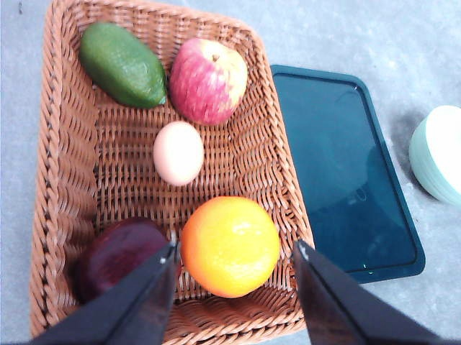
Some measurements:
(1) If the right half of the photo were blacked out, could you still see the green avocado at pixel (119, 62)?
Solution: yes
(2) Suppose a light puff of air blows the apple at pixel (209, 77) slightly toward the camera's right. Do the apple at pixel (209, 77) and the green avocado at pixel (119, 62) end up closer together or further apart?
Solution: further apart
